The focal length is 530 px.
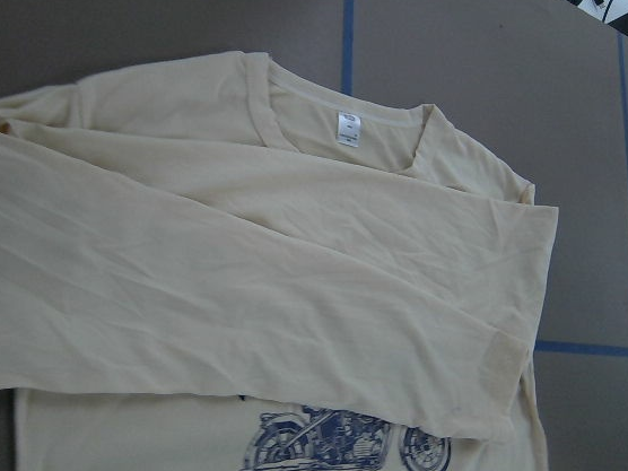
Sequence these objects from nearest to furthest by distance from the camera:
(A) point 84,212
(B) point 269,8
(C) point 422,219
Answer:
(A) point 84,212 → (B) point 269,8 → (C) point 422,219

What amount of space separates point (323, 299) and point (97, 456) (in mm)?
169

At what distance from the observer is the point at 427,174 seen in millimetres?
450

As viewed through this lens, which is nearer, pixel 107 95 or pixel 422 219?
pixel 107 95

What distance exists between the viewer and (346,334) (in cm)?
37.8

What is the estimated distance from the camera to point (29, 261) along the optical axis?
0.284m

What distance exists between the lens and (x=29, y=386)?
27.3cm

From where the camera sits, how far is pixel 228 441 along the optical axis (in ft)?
1.075

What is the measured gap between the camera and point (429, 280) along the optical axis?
42.9 centimetres

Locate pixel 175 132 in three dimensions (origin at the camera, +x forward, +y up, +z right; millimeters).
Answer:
(344, 67, -90)

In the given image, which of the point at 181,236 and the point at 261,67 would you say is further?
the point at 261,67

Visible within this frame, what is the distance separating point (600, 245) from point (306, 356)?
1.242 feet

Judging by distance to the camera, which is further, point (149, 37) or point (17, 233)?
point (149, 37)

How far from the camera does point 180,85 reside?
34.6 centimetres

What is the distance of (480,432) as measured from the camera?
0.422m

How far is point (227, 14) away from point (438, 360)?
0.309 metres

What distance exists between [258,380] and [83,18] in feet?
0.835

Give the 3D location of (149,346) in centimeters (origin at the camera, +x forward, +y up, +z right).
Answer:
(30.9, -6.5, -9.7)

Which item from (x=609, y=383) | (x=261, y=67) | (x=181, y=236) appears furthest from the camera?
(x=609, y=383)

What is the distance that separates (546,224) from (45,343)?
415mm

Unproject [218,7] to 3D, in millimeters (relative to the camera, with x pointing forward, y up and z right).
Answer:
(381, 165, -69)

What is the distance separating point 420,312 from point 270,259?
13.4 centimetres

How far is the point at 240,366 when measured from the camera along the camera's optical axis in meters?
0.336
